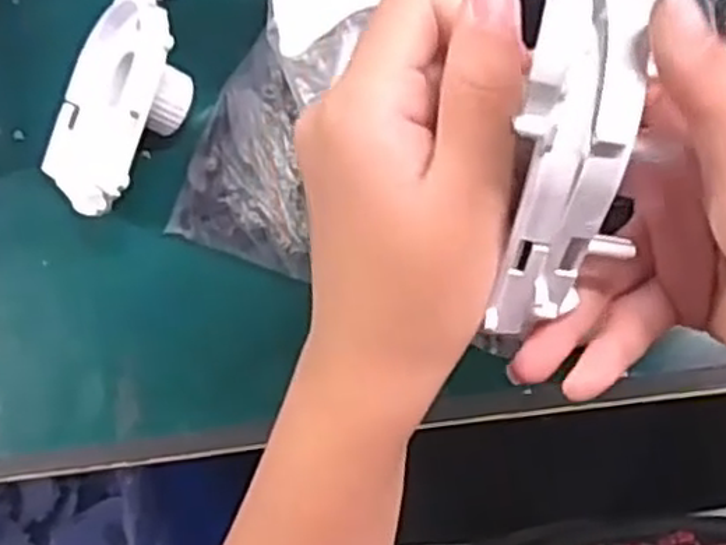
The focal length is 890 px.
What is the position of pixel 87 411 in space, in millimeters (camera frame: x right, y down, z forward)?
(-119, 60, 380)

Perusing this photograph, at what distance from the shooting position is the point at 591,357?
9.95 inches

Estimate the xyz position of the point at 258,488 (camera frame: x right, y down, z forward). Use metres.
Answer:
(-0.034, 0.070, 0.282)

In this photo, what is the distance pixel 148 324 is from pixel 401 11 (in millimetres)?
199

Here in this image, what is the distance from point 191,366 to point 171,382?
0.036ft

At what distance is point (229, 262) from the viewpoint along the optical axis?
1.246ft

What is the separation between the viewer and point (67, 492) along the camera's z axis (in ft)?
2.46

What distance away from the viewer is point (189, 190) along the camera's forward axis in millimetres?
385

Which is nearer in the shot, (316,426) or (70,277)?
(316,426)

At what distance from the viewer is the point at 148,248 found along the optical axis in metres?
0.39

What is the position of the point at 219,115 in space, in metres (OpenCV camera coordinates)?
(-0.058, -0.063, 0.374)

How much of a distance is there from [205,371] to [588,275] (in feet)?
0.58

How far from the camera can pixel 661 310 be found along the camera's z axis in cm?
26.4

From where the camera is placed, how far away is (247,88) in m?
0.36

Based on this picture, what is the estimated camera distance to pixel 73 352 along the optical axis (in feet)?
1.27

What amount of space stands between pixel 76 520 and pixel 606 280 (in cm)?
61.3

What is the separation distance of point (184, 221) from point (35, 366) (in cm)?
9.3

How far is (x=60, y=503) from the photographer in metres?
0.75

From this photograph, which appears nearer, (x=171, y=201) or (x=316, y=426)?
(x=316, y=426)

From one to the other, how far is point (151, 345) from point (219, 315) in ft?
0.11
